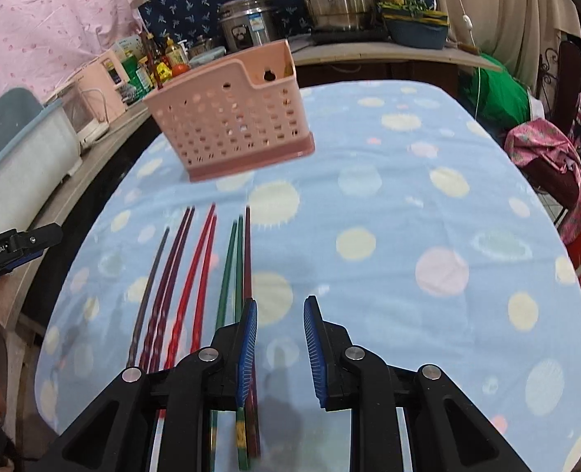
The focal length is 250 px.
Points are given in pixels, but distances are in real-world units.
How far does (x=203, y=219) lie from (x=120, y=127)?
0.479m

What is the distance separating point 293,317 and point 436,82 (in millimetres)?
916

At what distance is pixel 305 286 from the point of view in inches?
8.02

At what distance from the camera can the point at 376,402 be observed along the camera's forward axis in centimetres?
5.5

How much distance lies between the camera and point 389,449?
0.129ft

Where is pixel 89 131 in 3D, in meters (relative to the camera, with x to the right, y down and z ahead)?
(-0.579, -0.312, 0.524)

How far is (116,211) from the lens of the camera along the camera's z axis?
36.2 centimetres

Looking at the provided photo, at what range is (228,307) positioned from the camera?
0.679 feet

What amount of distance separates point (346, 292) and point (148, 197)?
1.080ft

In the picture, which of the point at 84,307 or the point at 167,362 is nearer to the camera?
the point at 167,362

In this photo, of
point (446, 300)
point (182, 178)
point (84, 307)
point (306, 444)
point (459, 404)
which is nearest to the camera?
point (459, 404)

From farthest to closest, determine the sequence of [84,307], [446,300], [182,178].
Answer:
[182,178]
[84,307]
[446,300]

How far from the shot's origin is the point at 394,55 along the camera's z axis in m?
0.541

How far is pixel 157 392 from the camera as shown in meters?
0.061

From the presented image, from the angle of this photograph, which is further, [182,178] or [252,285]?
[182,178]

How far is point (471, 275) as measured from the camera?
0.169m

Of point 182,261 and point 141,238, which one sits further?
point 141,238

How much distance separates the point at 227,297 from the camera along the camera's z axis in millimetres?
213

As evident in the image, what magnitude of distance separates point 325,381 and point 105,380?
0.250 metres

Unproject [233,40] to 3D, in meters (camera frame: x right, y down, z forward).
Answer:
(-0.213, -0.767, 0.763)

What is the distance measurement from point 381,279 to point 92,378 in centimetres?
30.9

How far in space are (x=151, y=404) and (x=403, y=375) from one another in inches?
3.27

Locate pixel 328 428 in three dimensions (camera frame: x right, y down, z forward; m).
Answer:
(0.027, 0.125, 0.131)
